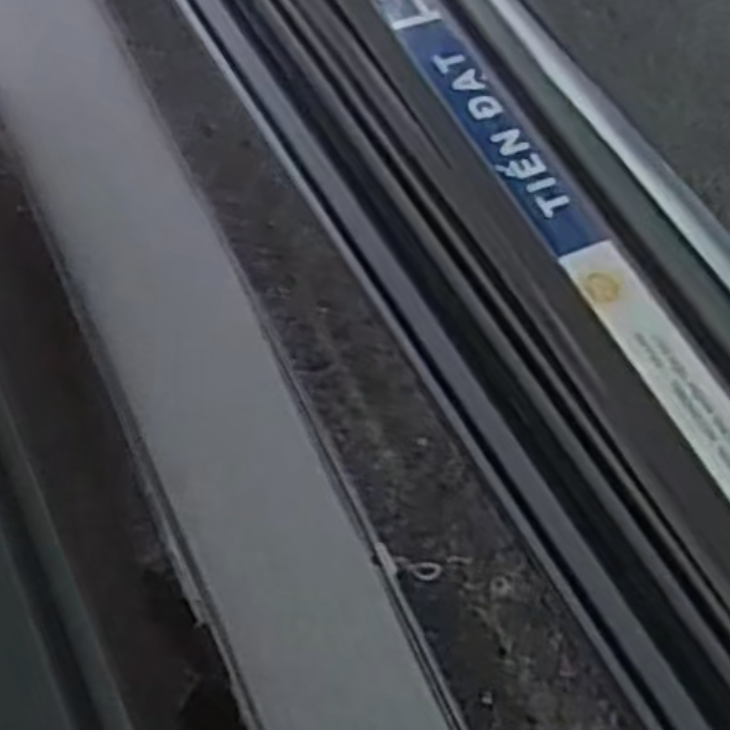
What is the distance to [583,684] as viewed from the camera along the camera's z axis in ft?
1.325

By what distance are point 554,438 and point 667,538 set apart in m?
0.052

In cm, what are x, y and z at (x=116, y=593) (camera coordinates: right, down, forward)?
(-9.5, 8.7, 40.1)

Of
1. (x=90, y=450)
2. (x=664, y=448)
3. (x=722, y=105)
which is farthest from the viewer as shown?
(x=722, y=105)

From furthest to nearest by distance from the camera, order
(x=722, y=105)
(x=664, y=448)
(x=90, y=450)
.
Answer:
1. (x=722, y=105)
2. (x=90, y=450)
3. (x=664, y=448)

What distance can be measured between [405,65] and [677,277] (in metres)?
0.135

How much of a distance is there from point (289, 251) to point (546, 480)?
0.477 feet

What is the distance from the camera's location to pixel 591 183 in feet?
1.380

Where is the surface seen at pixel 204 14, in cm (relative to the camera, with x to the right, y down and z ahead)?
(-7.7, -16.9, 49.4)

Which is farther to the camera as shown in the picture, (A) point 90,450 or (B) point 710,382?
(A) point 90,450

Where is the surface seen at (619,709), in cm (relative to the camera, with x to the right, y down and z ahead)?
(8.9, 12.2, 40.1)

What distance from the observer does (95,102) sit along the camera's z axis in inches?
18.28

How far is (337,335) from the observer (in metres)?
0.448

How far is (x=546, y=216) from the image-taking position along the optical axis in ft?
1.315

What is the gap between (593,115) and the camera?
1.513ft

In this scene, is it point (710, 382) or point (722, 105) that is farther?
point (722, 105)

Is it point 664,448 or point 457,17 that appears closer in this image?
point 664,448

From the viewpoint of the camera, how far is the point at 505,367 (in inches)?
16.54

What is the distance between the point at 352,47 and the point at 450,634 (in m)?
0.242

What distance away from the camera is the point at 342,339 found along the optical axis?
44.8cm

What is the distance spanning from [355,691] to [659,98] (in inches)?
12.17

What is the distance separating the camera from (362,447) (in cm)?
43.0

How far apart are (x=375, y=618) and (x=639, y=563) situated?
95mm
